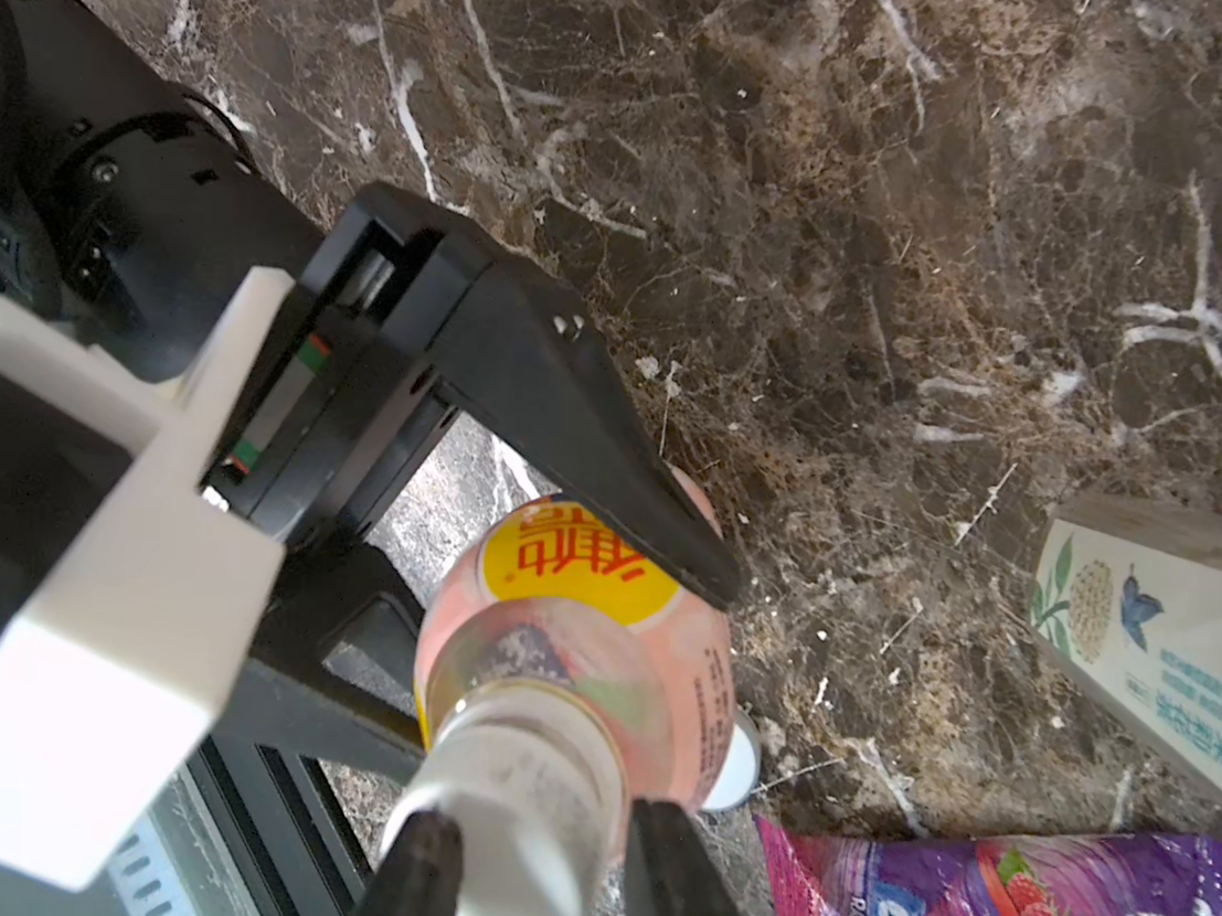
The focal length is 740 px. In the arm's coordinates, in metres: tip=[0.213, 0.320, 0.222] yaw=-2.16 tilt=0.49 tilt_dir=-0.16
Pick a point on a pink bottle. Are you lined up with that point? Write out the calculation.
Pink bottle: pixel (567, 682)
Spot straight below the gripper: (551, 844)
Error right in the image ≈ -0.003 m
Error up in the image ≈ 0.009 m
Image right, in the arm's axes = (cos(yaw), sin(yaw)) = (cos(-2.16), sin(-2.16)) = (-0.556, -0.831)
Image up, in the arm's axes = (-sin(yaw), cos(yaw)) = (0.831, -0.556)
Move = error right × image right + error up × image up = -0.003 × (-0.556, -0.831) + 0.009 × (0.831, -0.556) = (0.009, -0.003) m
Target = tip + move = (0.213, 0.320) + (0.009, -0.003) = (0.222, 0.317) m
Length of the move = √(0.009² + (-0.003)²) = 0.009 m
Lined up (within 0.02 m)? 0.009 < 0.02, so yes
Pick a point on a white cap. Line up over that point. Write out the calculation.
White cap: pixel (523, 875)
Spot straight below the gripper: (551, 844)
Error right in the image ≈ -0.003 m
Error up in the image ≈ -0.004 m
Image right, in the arm's axes = (cos(yaw), sin(yaw)) = (cos(-2.16), sin(-2.16)) = (-0.556, -0.831)
Image up, in the arm's axes = (-sin(yaw), cos(yaw)) = (0.831, -0.556)
Move = error right × image right + error up × image up = -0.003 × (-0.556, -0.831) + (-0.004) × (0.831, -0.556) = (-0.002, 0.005) m
Target = tip + move = (0.213, 0.320) + (-0.002, 0.005) = (0.211, 0.325) m
Length of the move = √((-0.002)² + 0.005²) = 0.005 m
Lined up already (within 0.02 m)? 0.005 < 0.02, so yes
